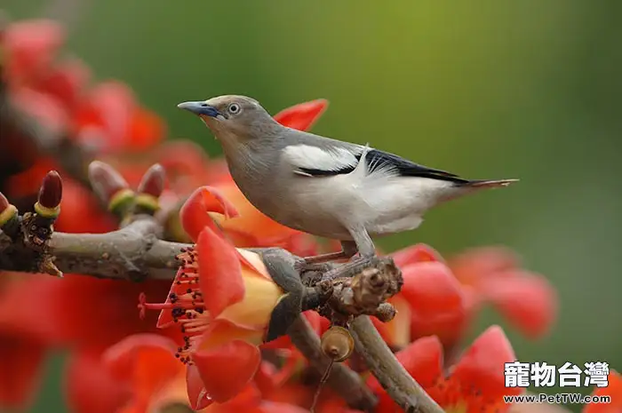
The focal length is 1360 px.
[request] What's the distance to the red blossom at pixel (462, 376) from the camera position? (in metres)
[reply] around 0.792m
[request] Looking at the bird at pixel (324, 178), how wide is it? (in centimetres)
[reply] around 6.6cm
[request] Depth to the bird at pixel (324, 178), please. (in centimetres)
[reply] around 71.4cm
